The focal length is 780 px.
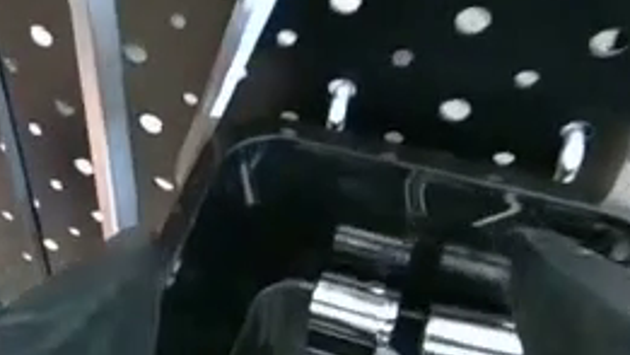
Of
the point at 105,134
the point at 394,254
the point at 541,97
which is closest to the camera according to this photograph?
the point at 105,134

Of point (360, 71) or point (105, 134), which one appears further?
point (360, 71)

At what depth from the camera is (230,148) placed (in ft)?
0.561

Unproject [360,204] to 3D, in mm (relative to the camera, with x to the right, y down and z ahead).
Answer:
(10, 6, 182)

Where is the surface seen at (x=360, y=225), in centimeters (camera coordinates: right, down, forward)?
(1.0, 1.1, 18.7)

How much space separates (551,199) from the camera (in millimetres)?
166

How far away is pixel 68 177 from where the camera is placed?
0.233 meters

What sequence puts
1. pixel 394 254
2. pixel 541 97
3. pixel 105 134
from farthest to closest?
1. pixel 394 254
2. pixel 541 97
3. pixel 105 134

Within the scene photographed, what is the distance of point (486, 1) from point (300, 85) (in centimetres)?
4.8

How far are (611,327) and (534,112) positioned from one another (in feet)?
0.288

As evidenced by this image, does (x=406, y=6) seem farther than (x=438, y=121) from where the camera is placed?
No

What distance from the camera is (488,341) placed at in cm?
18.3

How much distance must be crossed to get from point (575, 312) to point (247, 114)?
10.9 centimetres

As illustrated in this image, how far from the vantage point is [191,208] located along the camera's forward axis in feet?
0.524

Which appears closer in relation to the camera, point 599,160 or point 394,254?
point 599,160

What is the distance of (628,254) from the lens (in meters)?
0.166

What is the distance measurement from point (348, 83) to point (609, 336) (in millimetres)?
99

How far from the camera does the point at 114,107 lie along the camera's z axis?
0.433 feet

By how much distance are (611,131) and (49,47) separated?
5.19 inches

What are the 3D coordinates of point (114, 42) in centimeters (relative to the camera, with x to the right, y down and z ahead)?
(-3.3, -2.2, 12.5)

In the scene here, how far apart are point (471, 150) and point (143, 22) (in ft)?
0.262

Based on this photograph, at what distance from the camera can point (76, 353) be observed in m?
0.070

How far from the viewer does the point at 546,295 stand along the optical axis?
0.096 metres
